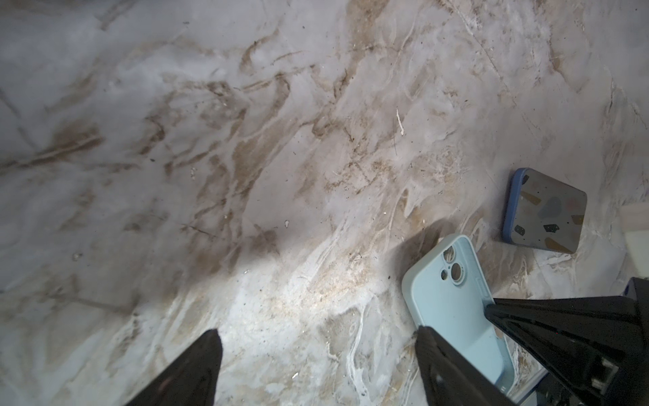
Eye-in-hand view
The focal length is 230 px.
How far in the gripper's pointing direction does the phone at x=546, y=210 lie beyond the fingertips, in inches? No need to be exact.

About 6 in

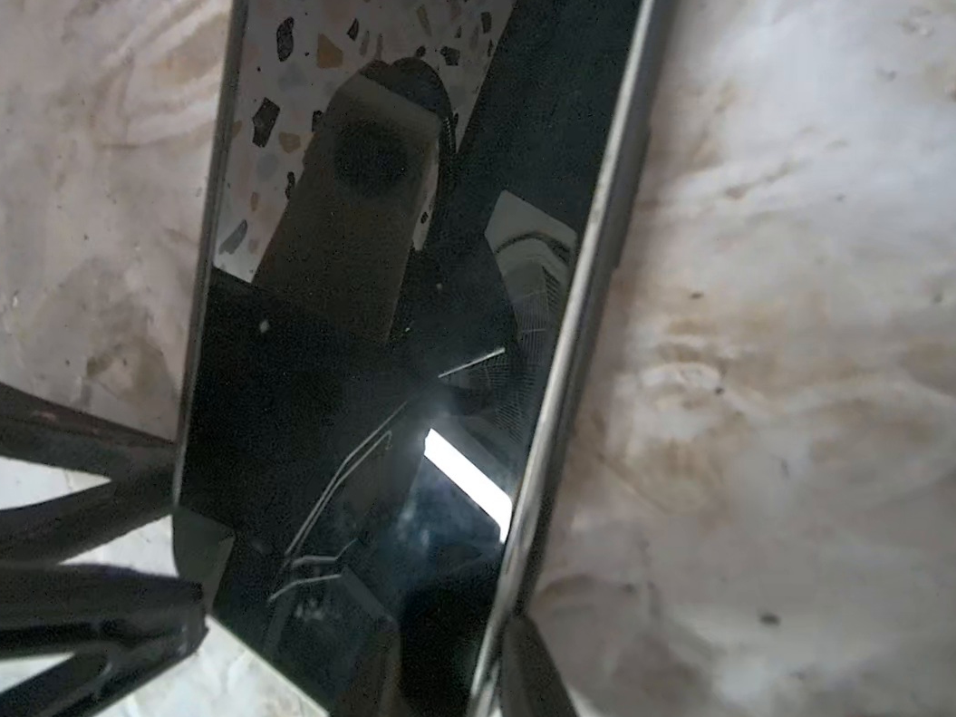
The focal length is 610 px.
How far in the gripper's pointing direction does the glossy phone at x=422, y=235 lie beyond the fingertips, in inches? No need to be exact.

About 1 in

